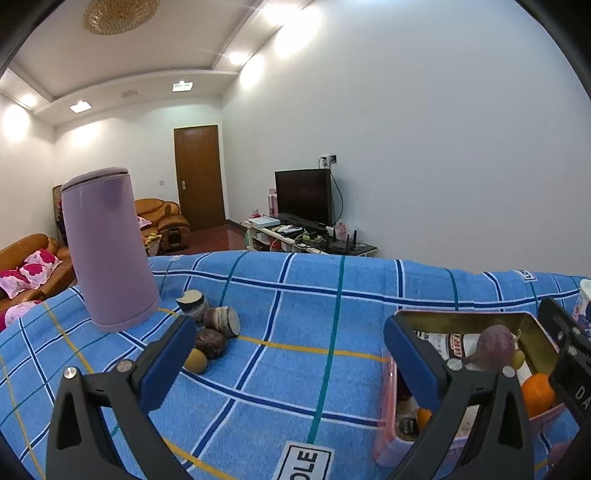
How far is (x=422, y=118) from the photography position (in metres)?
0.965

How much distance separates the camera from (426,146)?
3.309 feet

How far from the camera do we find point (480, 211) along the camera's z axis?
83.2 cm

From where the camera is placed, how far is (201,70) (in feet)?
8.285

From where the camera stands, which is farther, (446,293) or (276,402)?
(446,293)

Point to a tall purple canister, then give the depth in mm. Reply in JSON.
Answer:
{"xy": [111, 251], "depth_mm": 238}

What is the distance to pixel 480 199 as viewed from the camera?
0.817 m

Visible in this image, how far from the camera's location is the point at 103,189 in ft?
0.696

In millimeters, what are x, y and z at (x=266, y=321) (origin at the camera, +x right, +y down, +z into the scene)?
(-28, 85, 274)

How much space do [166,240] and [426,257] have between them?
3.061 meters

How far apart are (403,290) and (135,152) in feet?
14.895

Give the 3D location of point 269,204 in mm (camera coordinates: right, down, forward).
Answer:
(-218, -558, 2540)

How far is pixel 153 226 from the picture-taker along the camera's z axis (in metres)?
2.999

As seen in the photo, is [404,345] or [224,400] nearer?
[404,345]

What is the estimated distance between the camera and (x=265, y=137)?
253.2 centimetres

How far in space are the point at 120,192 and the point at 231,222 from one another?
4.142 m

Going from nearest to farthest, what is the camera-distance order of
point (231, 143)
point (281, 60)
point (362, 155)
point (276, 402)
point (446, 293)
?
point (276, 402), point (446, 293), point (362, 155), point (281, 60), point (231, 143)

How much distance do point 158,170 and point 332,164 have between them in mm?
3389

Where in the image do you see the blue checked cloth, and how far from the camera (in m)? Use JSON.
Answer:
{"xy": [296, 333], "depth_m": 0.253}
